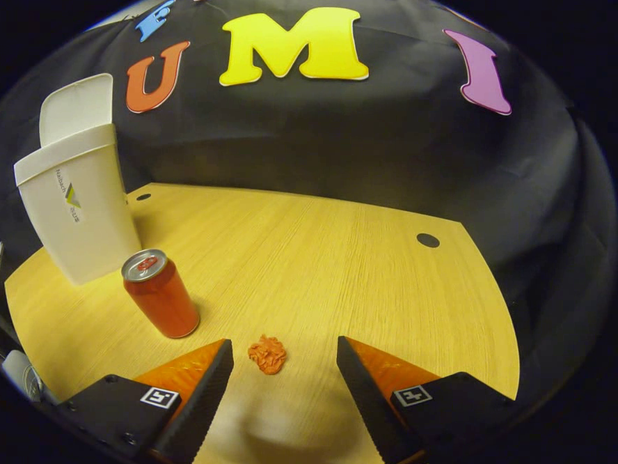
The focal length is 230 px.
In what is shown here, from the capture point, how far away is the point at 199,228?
16.97 inches

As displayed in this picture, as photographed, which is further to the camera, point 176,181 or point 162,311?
point 176,181

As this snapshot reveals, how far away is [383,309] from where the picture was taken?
0.907 ft

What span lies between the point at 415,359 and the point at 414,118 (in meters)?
0.487

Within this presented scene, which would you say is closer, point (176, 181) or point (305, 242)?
point (305, 242)

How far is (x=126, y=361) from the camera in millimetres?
154

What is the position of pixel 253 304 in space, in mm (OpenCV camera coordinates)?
(-71, 108, 271)

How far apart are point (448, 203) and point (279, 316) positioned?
50.7 cm

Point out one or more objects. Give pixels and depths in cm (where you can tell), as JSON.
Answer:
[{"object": "crumpled paper", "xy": [267, 353], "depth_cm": 19.3}, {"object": "garbage bin", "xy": [78, 211]}, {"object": "wooden desktop", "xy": [326, 267], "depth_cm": 34.9}, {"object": "pop can", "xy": [161, 294], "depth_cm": 17.1}]

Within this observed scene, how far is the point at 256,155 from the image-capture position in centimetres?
53.3

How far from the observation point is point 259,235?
1.367 ft

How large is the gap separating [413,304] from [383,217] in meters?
0.282

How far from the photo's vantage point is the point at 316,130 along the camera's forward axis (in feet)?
1.496

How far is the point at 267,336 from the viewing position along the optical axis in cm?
23.0

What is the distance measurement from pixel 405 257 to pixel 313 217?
0.220 m

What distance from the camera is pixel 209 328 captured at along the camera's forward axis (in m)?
0.230

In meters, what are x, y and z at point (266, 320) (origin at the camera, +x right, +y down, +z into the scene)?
(-0.051, 0.123, 0.251)

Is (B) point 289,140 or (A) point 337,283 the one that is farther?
(B) point 289,140
